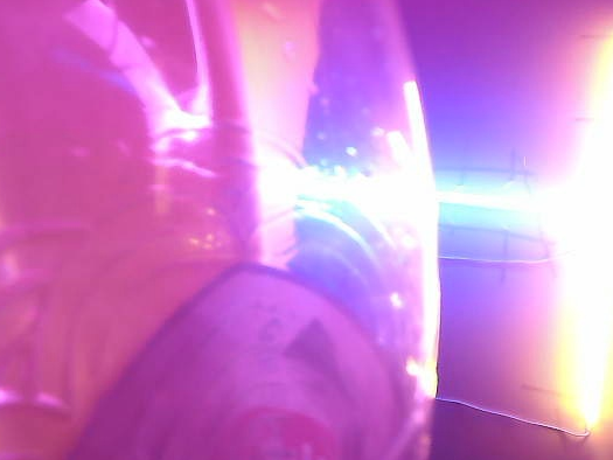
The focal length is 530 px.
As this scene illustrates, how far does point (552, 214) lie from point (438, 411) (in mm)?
683

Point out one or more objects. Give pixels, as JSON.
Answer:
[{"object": "bottle", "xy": [181, 243]}]

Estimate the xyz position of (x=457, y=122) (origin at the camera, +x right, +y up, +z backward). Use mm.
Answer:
(469, 337, -1673)

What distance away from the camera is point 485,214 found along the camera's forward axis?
1647 millimetres

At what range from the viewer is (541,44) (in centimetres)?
163.6

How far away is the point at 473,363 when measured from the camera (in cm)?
162.0

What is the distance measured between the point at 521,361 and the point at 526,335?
0.077 m

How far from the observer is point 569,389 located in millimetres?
1550

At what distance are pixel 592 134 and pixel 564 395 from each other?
76.3cm

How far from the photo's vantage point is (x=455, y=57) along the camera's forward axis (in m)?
1.682

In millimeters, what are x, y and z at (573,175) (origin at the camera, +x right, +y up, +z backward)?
(789, 160, -1598)

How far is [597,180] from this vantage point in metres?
1.582

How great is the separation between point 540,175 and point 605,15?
0.505 meters

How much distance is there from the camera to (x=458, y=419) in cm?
161.5

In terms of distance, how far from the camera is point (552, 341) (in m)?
1.574
